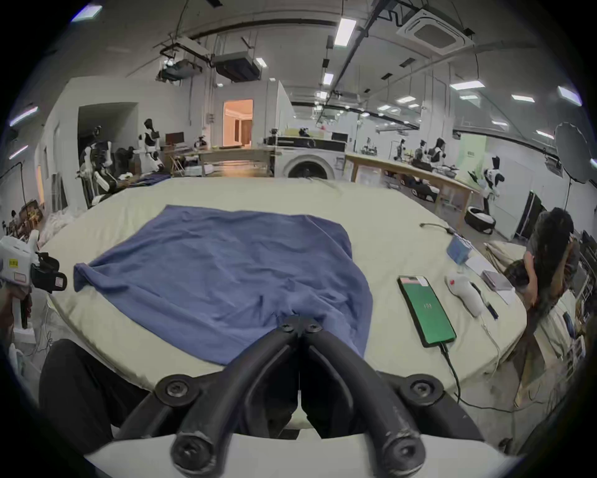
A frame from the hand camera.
### What's the depth of the surface at (218, 154) in this frame? Use centimeters. Number only.
143.7

### What's the depth of the surface at (183, 110) in this frame? Use centimeters. Number only.
399.5

### What's the depth of the surface at (256, 124) in this frame? Use centimeters. Number only.
520.4

